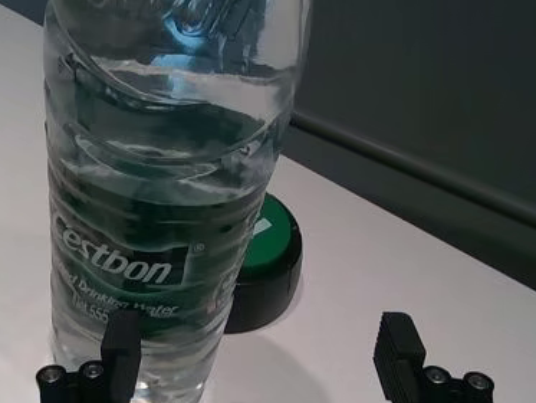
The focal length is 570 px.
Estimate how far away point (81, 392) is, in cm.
14.4
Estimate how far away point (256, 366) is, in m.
0.270
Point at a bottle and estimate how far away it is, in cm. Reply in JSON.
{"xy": [178, 12], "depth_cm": 11.4}
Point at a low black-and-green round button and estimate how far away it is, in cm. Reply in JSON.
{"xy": [270, 271], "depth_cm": 27.5}
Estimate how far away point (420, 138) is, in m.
0.579
